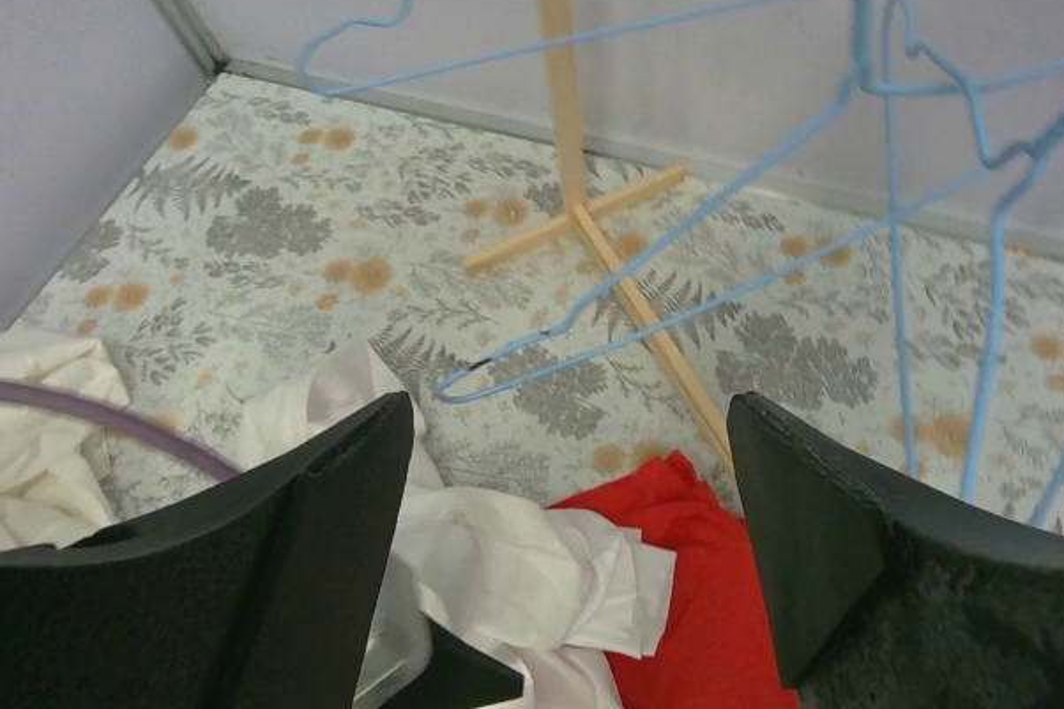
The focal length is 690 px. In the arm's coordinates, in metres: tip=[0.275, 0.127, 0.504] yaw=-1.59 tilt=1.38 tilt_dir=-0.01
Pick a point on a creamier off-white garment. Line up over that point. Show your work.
Creamier off-white garment: pixel (543, 589)
Where the gripper would land: (615, 592)
Error right in the image ≈ -0.052 m
Error up in the image ≈ -0.002 m
Image right, in the arm's axes = (cos(yaw), sin(yaw)) = (cos(-1.59), sin(-1.59)) = (-0.019, -1.000)
Image up, in the arm's axes = (-sin(yaw), cos(yaw)) = (1.000, -0.019)
Move = error right × image right + error up × image up = -0.052 × (-0.019, -1.000) + (-0.002) × (1.000, -0.019) = (-0.001, 0.052) m
Target = tip + move = (0.275, 0.127) + (-0.001, 0.052) = (0.274, 0.179) m
Distance to move = √((-0.001)² + 0.052²) = 0.052 m
Lined up before the move (within 0.02 m)? 0.052 ≥ 0.02, so no
